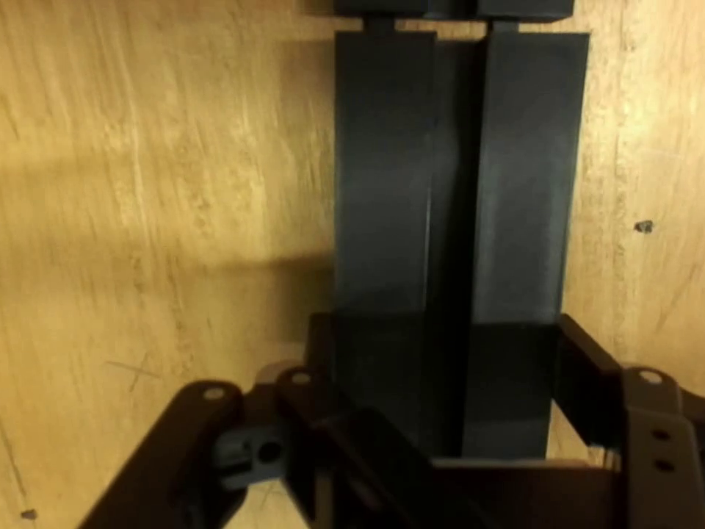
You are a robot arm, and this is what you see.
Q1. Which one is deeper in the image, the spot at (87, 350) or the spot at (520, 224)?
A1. spot at (87, 350)

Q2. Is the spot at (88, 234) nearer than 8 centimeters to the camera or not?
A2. No

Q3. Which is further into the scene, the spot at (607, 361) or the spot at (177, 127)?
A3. spot at (177, 127)

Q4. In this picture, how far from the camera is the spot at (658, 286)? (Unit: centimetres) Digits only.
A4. 18.3

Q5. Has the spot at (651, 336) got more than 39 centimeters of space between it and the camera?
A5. No

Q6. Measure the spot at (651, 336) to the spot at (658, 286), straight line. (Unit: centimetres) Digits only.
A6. 1.8

